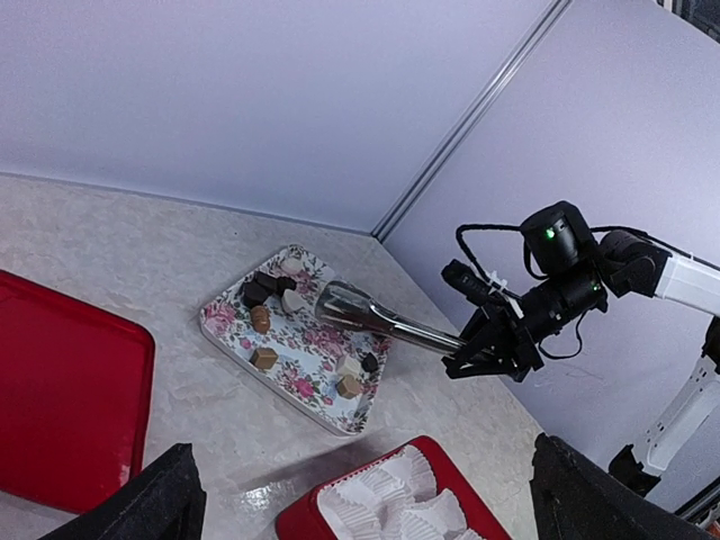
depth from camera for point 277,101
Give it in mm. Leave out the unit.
581
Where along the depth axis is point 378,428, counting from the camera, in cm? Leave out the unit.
44.1
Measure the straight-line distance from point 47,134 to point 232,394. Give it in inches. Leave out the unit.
15.9
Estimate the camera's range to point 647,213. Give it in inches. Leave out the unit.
25.9
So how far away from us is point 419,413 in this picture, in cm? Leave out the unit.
51.0
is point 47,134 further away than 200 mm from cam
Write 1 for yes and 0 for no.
1
